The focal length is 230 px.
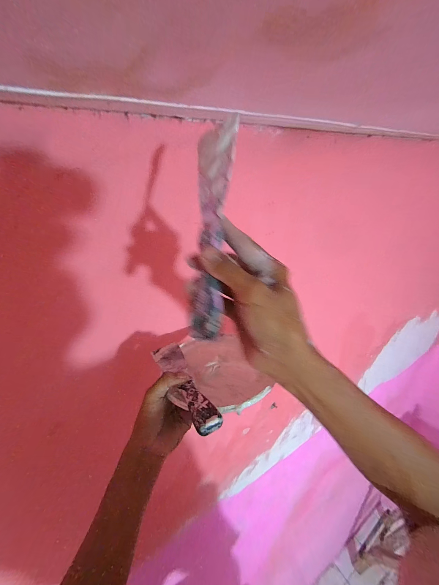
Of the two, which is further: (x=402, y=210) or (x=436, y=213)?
(x=402, y=210)

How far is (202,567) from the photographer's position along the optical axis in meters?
0.86

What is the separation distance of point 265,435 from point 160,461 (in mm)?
622

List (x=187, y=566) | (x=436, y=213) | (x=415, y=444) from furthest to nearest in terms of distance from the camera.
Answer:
(x=436, y=213) > (x=187, y=566) > (x=415, y=444)

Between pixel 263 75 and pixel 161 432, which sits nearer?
pixel 161 432

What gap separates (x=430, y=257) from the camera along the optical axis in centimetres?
137.5

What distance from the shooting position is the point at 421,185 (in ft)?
4.24

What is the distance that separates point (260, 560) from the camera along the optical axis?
3.749ft

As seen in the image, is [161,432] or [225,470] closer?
[161,432]

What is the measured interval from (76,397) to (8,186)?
0.34 meters

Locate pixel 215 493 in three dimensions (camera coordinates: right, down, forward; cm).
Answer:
(-1.4, 65.3, 73.7)

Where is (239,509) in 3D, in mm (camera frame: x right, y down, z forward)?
(87, 946, 990)

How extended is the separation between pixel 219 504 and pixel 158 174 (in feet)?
3.98

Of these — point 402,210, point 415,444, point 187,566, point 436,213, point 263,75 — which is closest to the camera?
point 415,444

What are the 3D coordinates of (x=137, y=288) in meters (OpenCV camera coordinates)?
(-0.149, -0.008, 0.410)

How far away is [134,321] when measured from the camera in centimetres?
42.6

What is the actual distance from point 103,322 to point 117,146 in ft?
0.91

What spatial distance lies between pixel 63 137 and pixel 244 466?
0.98 metres

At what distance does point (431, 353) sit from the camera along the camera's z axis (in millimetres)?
1541

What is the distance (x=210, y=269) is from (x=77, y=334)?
311 millimetres

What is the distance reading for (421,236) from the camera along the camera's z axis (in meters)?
1.39

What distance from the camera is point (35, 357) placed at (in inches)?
13.88

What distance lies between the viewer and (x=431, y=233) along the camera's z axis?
1340 mm
